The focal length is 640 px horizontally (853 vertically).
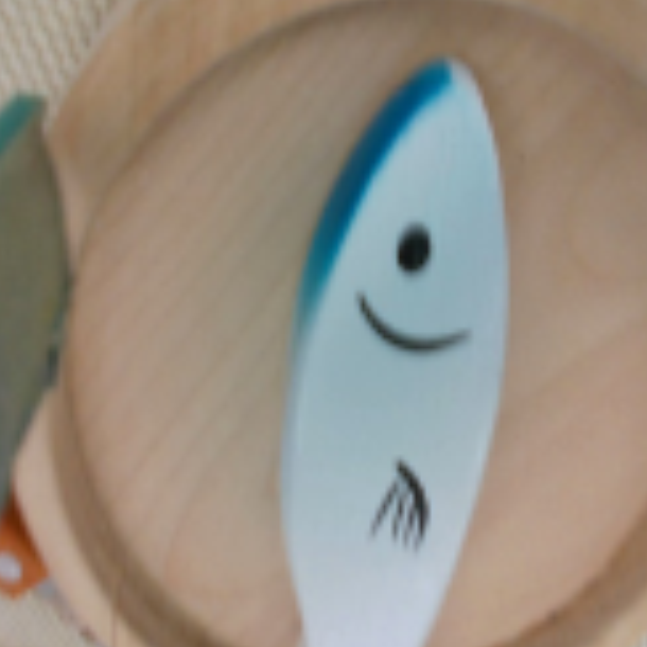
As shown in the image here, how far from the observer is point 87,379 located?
0.105 metres

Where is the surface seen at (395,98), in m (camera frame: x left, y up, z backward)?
(-0.010, 0.024, -0.091)

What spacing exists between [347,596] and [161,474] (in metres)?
0.039

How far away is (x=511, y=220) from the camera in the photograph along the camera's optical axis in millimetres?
100

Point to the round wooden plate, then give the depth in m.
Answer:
[193,490], 0.117 m

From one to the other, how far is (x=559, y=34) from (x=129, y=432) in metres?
0.081

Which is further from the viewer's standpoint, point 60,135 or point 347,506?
point 347,506

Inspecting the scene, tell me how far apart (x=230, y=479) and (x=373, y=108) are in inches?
2.19

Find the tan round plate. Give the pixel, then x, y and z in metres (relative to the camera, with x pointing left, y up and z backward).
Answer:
[193, 384], at (0.022, -0.008, -0.108)

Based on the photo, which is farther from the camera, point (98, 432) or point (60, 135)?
point (98, 432)

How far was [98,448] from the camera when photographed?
0.111 meters

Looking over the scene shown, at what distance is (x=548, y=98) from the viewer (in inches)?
3.68

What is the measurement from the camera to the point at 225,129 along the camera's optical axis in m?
0.092

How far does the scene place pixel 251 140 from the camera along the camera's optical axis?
0.304 feet

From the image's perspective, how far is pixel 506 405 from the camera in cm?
11.4

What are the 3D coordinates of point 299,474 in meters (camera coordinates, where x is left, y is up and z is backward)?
(0.004, -0.020, -0.112)

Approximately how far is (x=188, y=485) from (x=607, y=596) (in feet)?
0.275

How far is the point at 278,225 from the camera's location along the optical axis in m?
0.098

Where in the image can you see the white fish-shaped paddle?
(405, 384)

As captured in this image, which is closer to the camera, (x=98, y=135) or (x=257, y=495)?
(x=98, y=135)
